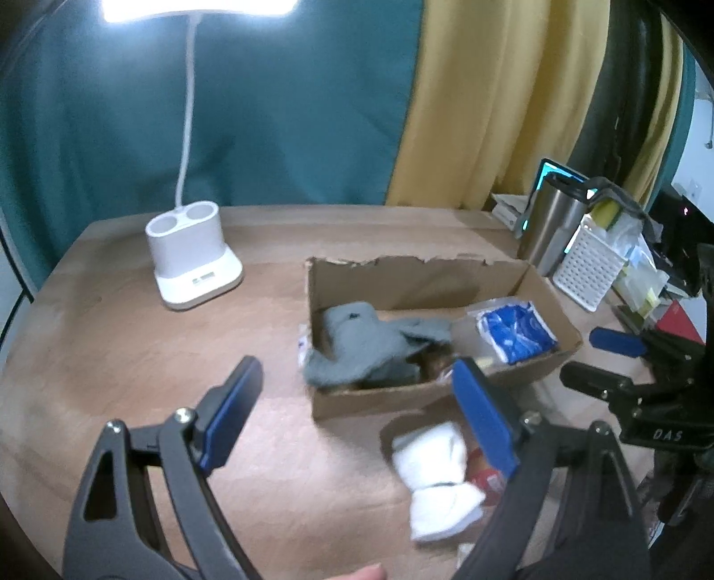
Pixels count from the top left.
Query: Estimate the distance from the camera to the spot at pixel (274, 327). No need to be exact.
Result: 26 centimetres
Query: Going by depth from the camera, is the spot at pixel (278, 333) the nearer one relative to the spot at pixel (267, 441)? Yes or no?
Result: no
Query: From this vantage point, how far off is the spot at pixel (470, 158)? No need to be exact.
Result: 43 centimetres
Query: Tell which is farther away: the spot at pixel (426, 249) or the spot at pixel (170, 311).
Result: the spot at pixel (426, 249)
